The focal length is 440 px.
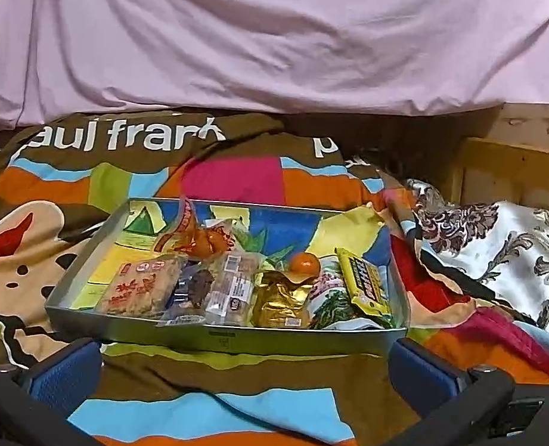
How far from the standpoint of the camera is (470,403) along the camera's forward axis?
0.242 feet

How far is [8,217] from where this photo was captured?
504 millimetres

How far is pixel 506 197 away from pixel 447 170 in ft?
0.638

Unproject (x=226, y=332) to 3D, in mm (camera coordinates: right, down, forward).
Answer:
(-39, 91, 364)

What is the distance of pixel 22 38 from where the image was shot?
83.1cm

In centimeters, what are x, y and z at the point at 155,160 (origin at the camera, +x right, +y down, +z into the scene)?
(-17.5, -9.4, 63.9)

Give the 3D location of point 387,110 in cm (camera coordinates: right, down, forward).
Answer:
(18.9, -18.7, 70.8)

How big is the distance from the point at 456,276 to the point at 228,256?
0.242 meters

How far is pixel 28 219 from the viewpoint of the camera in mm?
505

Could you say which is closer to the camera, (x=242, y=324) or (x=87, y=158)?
(x=242, y=324)

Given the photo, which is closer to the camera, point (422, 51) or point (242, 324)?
point (242, 324)

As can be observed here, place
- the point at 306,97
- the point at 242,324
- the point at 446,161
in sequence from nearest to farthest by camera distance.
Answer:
the point at 242,324 → the point at 306,97 → the point at 446,161

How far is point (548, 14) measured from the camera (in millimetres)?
606

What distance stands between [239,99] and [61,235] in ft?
1.276

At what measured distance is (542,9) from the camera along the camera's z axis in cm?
60.9

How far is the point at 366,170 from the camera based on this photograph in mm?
724

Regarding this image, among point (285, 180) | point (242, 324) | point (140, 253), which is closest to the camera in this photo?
point (242, 324)

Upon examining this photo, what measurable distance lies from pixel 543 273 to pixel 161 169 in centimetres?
50.8

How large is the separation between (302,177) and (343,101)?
174mm

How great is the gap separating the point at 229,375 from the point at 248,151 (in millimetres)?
404

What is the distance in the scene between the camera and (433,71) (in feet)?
2.243

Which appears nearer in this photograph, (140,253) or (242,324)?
(242,324)

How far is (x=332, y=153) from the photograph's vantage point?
0.714m
